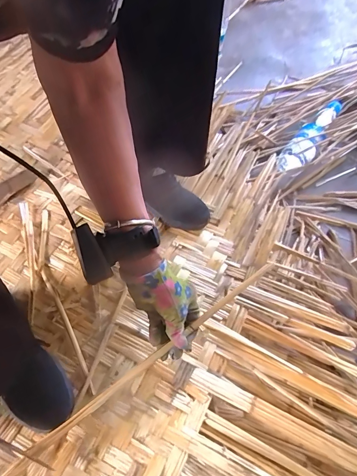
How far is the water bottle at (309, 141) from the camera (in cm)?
72.5
